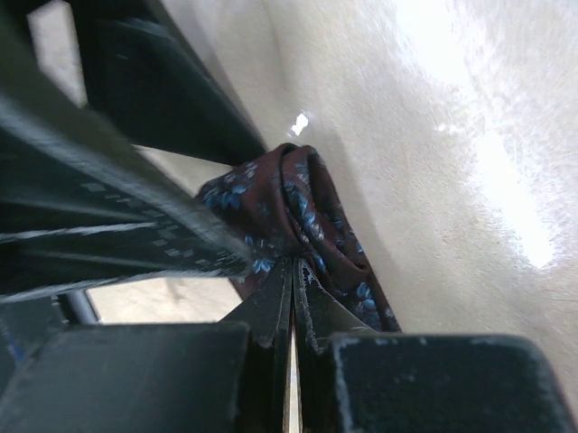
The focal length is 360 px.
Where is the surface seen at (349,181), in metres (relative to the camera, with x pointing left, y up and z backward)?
(-0.024, 0.018, -0.156)

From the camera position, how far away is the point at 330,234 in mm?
144

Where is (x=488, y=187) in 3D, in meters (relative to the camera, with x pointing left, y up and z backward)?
(-0.075, 0.014, -0.137)

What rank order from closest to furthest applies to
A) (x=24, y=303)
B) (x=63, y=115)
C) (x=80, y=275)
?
1. (x=63, y=115)
2. (x=80, y=275)
3. (x=24, y=303)

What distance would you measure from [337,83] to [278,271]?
0.084m

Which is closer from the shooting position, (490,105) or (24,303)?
(490,105)

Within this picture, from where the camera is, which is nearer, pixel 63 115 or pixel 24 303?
pixel 63 115

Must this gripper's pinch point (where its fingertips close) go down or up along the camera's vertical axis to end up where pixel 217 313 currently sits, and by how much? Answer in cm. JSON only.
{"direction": "down", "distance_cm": 3.2}

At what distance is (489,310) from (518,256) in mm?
25

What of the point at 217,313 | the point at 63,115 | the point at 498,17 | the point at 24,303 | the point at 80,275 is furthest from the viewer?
the point at 24,303

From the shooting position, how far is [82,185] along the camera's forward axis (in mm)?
88

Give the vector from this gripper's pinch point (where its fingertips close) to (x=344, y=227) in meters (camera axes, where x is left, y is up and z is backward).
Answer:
(-0.022, 0.015, -0.004)

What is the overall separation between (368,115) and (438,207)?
47mm

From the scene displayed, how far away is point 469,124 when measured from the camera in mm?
136

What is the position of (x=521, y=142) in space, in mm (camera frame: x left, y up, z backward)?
(-84, 30, -131)

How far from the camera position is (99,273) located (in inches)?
4.21

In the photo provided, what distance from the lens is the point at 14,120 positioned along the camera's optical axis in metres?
0.065

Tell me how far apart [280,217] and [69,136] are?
2.85 inches

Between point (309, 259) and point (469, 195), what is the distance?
0.068 meters

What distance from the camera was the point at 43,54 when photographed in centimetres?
20.7

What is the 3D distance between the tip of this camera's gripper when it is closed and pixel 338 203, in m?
0.033

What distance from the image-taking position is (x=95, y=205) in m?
0.093

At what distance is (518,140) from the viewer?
0.131 m

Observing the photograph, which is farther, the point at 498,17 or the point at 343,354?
the point at 498,17

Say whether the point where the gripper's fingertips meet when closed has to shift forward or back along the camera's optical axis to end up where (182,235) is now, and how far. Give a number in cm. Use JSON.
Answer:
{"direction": "back", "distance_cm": 4.5}

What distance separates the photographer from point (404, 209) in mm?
150

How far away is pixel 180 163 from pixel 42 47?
0.380 ft
